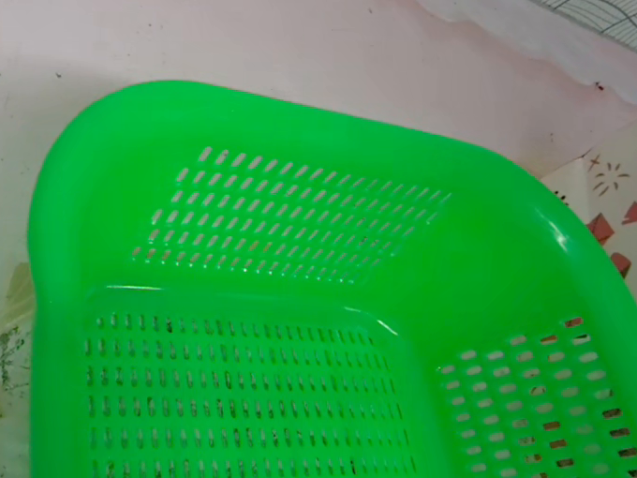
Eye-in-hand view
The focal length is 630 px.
the spot at pixel (313, 26) vs the spot at pixel (76, 282) farther = spot at pixel (313, 26)
foreground pick, the spot at pixel (41, 32) vs the spot at pixel (219, 18) = spot at pixel (41, 32)
which nearer the spot at pixel (540, 13) vs the spot at pixel (68, 98) = spot at pixel (68, 98)
the spot at pixel (538, 91) z distance from camera (meters) = 0.605
